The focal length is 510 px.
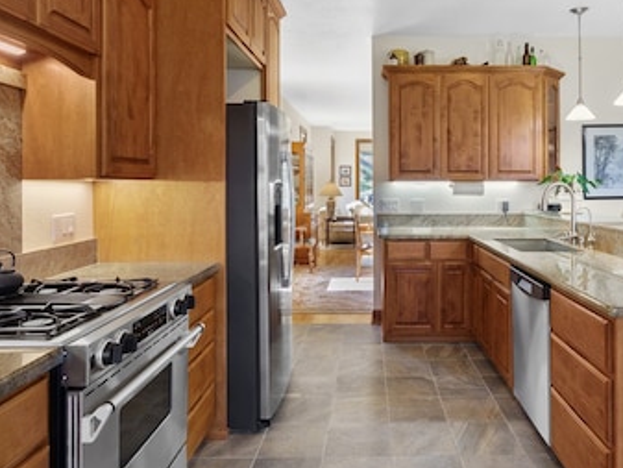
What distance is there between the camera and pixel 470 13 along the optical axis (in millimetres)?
3846

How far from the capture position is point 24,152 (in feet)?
7.61

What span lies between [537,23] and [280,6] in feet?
7.30

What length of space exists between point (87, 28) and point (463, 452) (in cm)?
250

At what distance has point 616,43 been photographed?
4.35 meters

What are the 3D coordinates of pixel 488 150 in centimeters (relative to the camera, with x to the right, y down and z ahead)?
(159, -74, 427)

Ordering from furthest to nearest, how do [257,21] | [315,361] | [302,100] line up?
1. [302,100]
2. [315,361]
3. [257,21]

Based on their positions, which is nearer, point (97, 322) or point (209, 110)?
point (97, 322)

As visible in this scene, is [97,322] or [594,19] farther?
[594,19]

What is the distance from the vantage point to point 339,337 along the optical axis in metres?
4.39

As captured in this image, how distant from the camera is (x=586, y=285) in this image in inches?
78.8

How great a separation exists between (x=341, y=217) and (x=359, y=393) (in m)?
7.57

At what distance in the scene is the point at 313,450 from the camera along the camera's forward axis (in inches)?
105

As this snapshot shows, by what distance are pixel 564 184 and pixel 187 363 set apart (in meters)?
2.61

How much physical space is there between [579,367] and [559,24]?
3373 mm

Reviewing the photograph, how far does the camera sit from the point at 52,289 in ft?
6.85

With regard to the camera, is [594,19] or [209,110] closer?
[209,110]

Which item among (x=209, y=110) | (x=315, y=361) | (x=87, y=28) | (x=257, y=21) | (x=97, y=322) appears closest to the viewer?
(x=97, y=322)

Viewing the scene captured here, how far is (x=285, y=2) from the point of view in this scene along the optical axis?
3799mm

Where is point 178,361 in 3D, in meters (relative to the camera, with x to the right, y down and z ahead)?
(-0.49, 0.47, 2.10)

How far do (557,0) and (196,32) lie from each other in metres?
2.72

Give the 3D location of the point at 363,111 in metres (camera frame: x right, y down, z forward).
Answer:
(1.05, -2.41, 9.67)

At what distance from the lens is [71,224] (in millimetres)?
2628
